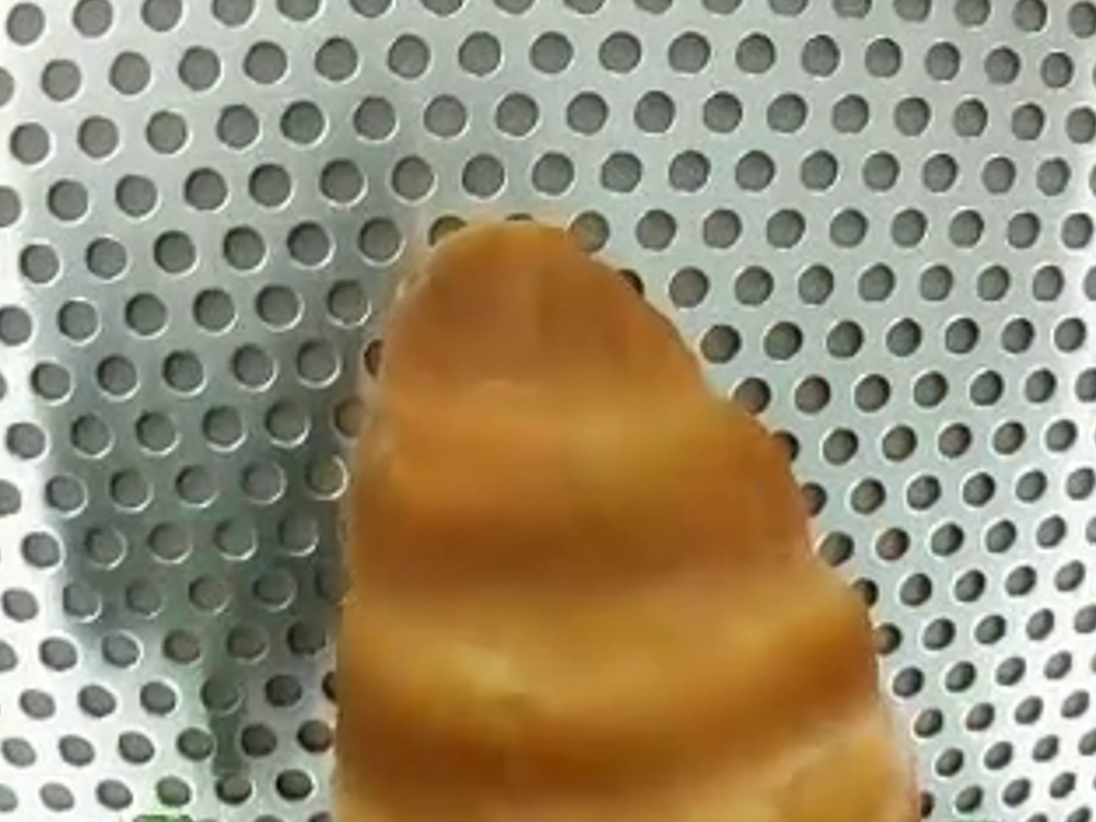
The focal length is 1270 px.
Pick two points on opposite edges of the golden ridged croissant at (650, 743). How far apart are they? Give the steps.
Real size ≈ 6.2 cm
Endpoints: (337, 743), (905, 743)
Size in the image = 905 - 337 = 568 px
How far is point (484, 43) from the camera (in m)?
0.14
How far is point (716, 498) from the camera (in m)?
0.13
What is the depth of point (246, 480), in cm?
14.9
